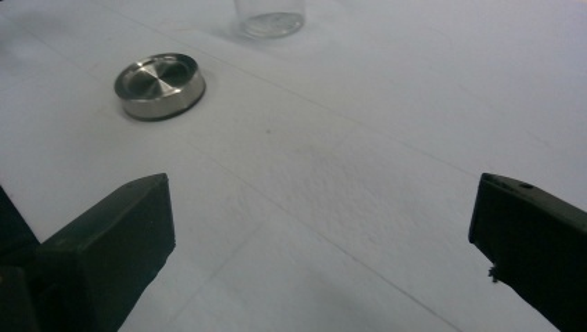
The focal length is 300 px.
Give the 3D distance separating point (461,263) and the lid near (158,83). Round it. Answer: 25 cm
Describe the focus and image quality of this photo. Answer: The photo is somewhat soft and grainy, with dull, muted lighting.
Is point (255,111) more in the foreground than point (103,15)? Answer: yes
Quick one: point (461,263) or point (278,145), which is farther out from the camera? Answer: point (278,145)
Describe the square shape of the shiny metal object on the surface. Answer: The shiny metal object is not square; it is round.
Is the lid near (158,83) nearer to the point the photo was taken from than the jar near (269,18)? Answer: yes
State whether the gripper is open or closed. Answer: The gripper is open, with a wide gap between its two dark fingers.
